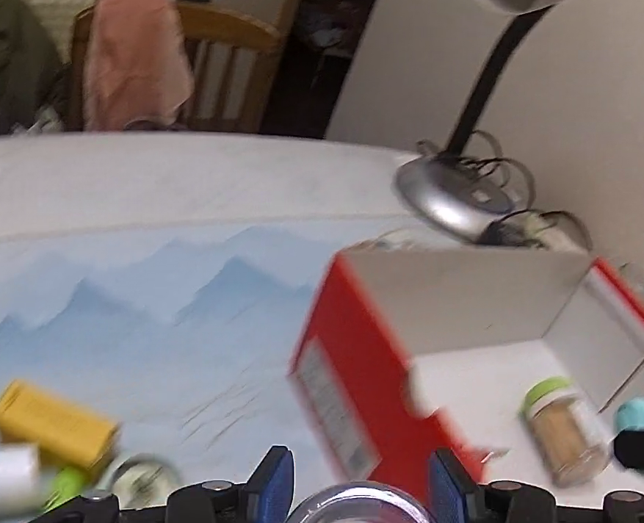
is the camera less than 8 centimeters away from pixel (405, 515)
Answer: Nope.
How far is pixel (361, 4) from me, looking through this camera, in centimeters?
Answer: 350.7 centimeters.
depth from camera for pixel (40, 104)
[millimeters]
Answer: 1030 millimeters.
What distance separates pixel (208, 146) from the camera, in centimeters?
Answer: 61.9 centimeters.
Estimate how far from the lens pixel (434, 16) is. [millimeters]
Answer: 989 millimeters.
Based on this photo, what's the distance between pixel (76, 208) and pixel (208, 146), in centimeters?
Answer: 19.8 centimeters.
